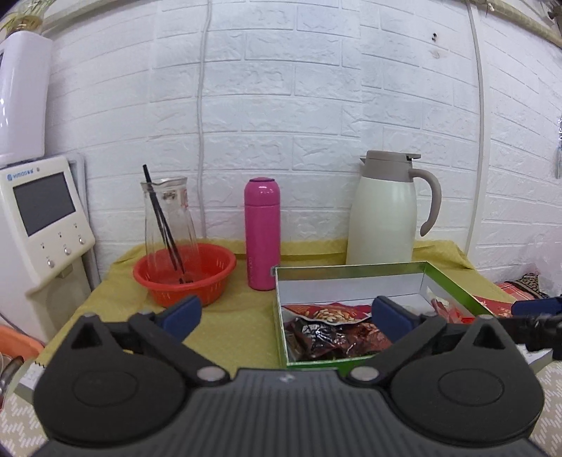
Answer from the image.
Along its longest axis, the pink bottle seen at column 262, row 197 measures 20 cm.
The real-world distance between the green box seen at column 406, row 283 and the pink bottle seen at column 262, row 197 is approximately 29 cm.
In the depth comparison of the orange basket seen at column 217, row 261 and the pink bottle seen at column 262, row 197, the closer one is the pink bottle.
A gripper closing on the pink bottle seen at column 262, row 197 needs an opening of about 6 cm.
